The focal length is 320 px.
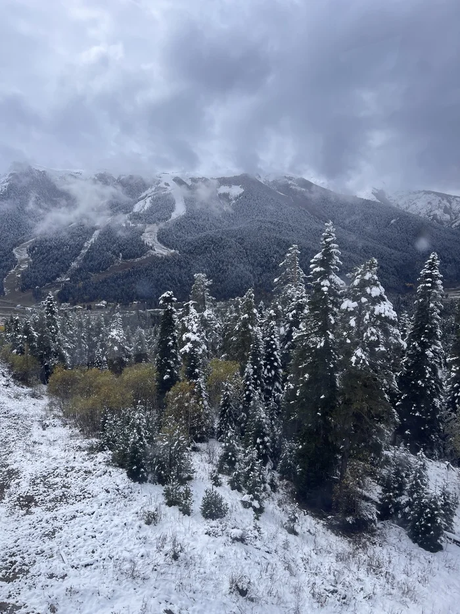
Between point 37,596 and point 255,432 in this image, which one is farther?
point 255,432

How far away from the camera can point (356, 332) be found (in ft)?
58.1

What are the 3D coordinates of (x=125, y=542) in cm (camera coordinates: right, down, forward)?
(-440, 988, 1348)

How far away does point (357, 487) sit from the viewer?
738 inches

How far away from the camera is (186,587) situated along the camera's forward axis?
38.6 feet

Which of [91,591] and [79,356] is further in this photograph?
[79,356]

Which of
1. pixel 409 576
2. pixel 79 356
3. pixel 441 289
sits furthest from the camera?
pixel 79 356

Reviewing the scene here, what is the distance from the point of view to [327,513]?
18.9 meters

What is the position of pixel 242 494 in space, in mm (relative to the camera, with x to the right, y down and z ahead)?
(710, 10936, 18734)

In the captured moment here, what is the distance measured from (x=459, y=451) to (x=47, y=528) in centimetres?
2579

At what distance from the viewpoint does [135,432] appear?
18859 millimetres

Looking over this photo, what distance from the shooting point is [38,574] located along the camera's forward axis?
11.7 meters

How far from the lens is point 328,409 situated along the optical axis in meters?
19.5

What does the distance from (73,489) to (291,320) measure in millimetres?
23657

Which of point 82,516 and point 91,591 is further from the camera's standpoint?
point 82,516

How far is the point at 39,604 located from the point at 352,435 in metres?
15.7

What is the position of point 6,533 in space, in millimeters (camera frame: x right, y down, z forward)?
(-9578, 9677, 13734)

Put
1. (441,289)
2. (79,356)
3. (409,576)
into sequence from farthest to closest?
(79,356), (441,289), (409,576)

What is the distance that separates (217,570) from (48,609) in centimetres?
594

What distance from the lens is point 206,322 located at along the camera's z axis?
4244cm

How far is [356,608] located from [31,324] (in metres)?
54.8

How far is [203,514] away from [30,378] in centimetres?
4353

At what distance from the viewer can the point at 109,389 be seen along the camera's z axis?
31.8m
